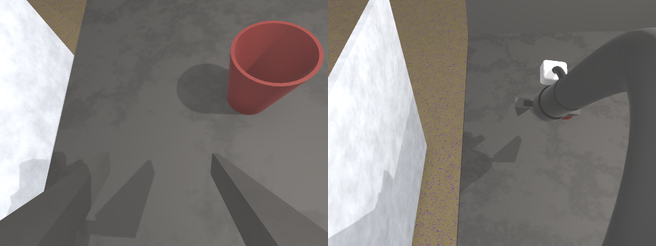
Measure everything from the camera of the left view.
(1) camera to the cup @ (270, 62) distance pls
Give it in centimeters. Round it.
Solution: The cup @ (270, 62) sits 19 cm from the camera.
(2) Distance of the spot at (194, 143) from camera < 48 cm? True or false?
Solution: True.
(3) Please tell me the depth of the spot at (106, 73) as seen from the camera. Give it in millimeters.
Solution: The camera sees the spot at (106, 73) at a depth of 271 mm.
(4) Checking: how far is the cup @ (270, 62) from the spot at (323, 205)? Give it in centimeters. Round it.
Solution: The distance separating the cup @ (270, 62) and the spot at (323, 205) is roughly 15 cm.
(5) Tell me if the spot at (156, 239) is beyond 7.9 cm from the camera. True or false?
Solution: True.
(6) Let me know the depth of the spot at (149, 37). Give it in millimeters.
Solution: The spot at (149, 37) has a depth from the camera of 285 mm.
